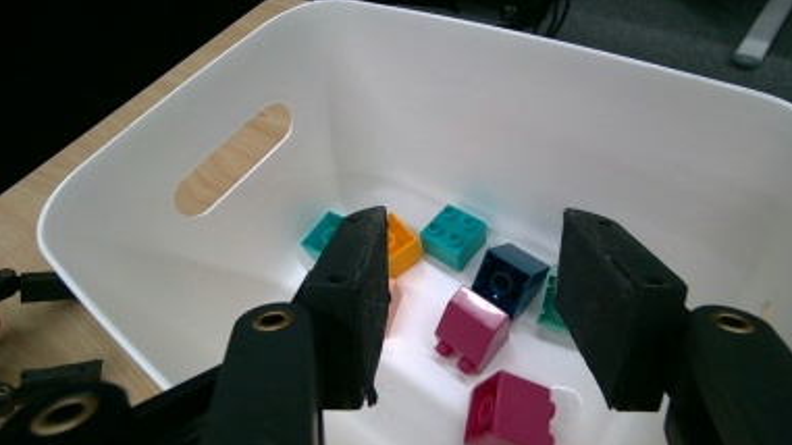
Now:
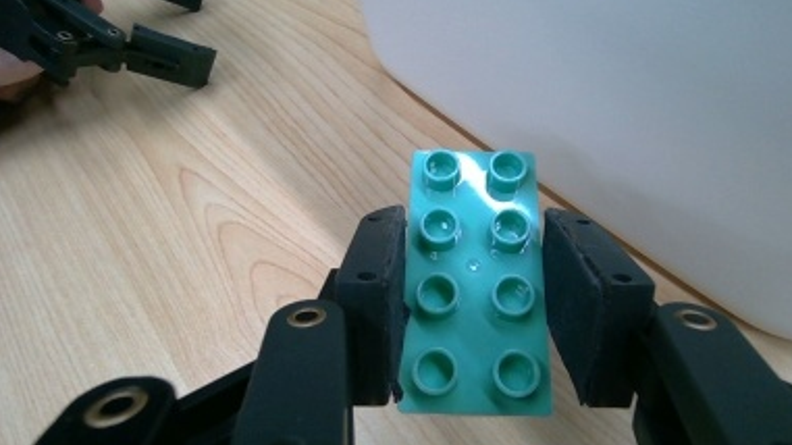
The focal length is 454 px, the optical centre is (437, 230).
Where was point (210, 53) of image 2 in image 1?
[97, 364]
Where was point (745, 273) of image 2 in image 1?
out of view
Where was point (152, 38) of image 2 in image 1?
[40, 378]
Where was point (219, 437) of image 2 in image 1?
on the gripper
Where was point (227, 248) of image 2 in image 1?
out of view
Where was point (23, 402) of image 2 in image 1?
out of view
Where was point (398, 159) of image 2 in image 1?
hidden
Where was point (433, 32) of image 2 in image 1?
hidden
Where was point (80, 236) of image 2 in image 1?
out of view
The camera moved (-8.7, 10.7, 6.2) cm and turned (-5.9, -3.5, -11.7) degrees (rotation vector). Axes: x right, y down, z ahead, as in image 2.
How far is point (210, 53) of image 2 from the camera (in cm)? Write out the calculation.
Match in image 1: (97, 364)
Lens distortion: small
Without the rotation = (97, 364) rotated by (5.9, 3.5, 11.7) degrees = (129, 246)
Parallax in y = 246 − 53 = 193 px
Pixels from centre = 246 − 230 = 16 px
Depth = (focal length × move down − pixels from centre × move ahead) / parallax = (454 × 10.7 − 16 × 6.2) / 193 = (4857.8 − 99.2) / 193 = 4758.6 / 193 = 24.7 cm
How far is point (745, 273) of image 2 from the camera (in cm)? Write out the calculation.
Match in image 1: out of view, so can't triangulate
Estimated depth ≈ 13.4 cm
